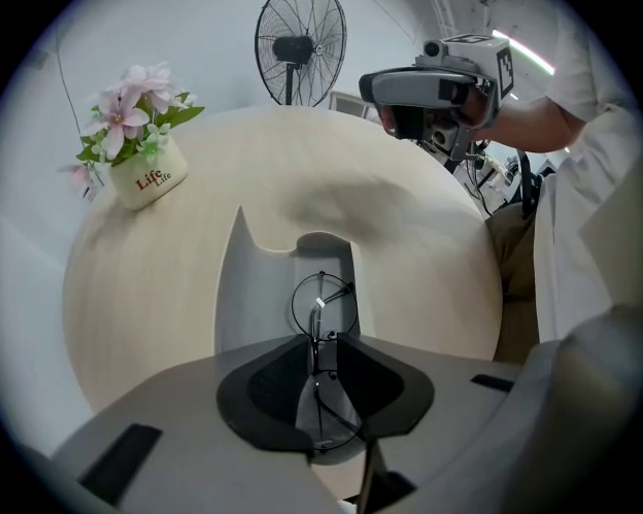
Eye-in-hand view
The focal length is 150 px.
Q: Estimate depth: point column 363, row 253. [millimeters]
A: It's roughly 161 mm from the lens.
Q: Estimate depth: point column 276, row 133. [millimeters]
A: It's roughly 314 mm from the lens.
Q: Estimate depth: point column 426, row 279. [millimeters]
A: It's roughly 155 mm from the lens.
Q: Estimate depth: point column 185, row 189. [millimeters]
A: It's roughly 181 mm from the lens.
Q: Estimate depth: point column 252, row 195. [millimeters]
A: It's roughly 186 mm from the lens.
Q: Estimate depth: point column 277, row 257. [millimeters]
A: It's roughly 145 mm from the lens.
